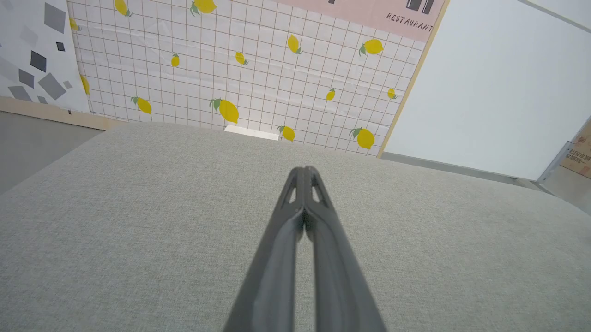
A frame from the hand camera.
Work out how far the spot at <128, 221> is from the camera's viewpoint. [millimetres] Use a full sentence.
Seen from the camera, the spot at <128, 221> lies at a depth of 223 millimetres.
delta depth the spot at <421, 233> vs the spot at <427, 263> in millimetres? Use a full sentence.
In this image, the spot at <421, 233> is behind the spot at <427, 263> by roughly 39 millimetres.
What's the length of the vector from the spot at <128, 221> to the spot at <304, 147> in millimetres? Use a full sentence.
Between the spot at <128, 221> and the spot at <304, 147>, the distance is 304 millimetres.
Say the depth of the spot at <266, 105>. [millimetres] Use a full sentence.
As far as I can tell, the spot at <266, 105> is 907 millimetres from the camera.
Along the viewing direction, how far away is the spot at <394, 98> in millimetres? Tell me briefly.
The camera depth at the spot at <394, 98> is 892 millimetres.
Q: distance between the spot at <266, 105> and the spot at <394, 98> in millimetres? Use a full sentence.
The distance from the spot at <266, 105> to the spot at <394, 98> is 510 millimetres.
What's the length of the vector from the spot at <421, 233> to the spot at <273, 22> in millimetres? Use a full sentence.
The vector from the spot at <421, 233> to the spot at <273, 22> has a length of 766 millimetres.
